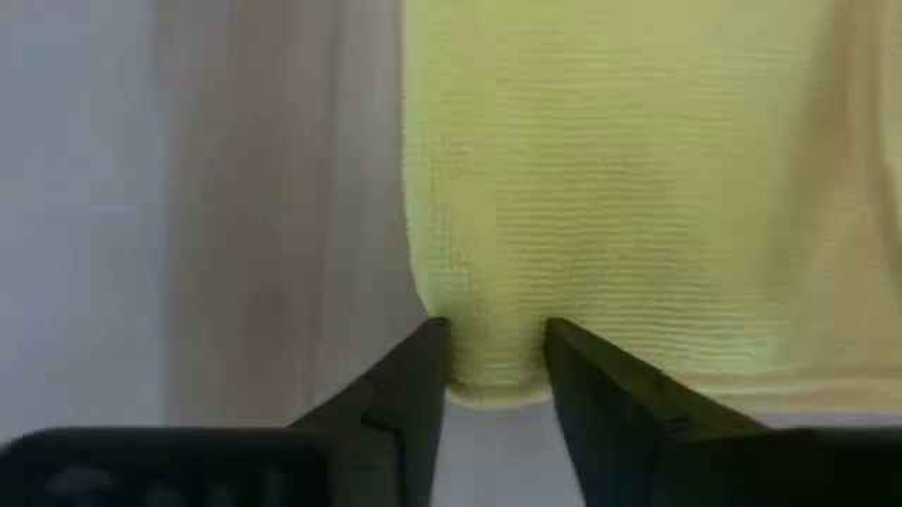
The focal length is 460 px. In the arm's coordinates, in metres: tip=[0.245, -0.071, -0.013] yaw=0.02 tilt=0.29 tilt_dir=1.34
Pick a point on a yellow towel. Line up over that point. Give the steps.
Yellow towel: at (619, 183)
Where the gripper would land: (497, 333)
Error right in the image ≈ 0.029 m
Error up in the image ≈ 0.035 m
Image right, in the arm's axes = (cos(yaw), sin(yaw)) = (cos(0.02), sin(0.02)) = (1.000, 0.020)
Image up, in the arm's axes = (-sin(yaw), cos(yaw)) = (-0.020, 1.000)
Move = error right × image right + error up × image up = 0.029 × (1.000, 0.020) + 0.035 × (-0.020, 1.000) = (0.028, 0.036) m
Goal = tip + move = (0.245, -0.071) + (0.028, 0.036) = (0.273, -0.035) m
Length of the move = √(0.028² + 0.036²) = 0.046 m
Lined up to begin with (within 0.02 m)? 0.046 ≥ 0.02, so no
